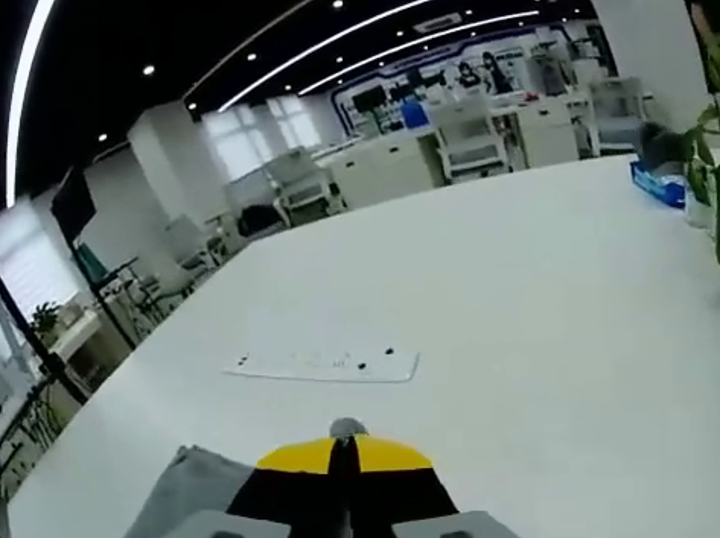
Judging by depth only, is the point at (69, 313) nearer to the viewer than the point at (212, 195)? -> yes
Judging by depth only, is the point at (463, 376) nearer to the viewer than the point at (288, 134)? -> yes
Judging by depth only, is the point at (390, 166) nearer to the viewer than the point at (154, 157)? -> yes
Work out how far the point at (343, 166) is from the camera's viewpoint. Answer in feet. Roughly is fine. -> 9
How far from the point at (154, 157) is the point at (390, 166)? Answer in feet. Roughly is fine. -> 11
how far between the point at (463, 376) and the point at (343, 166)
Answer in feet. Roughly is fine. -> 8
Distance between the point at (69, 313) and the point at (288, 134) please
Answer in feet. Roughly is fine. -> 17
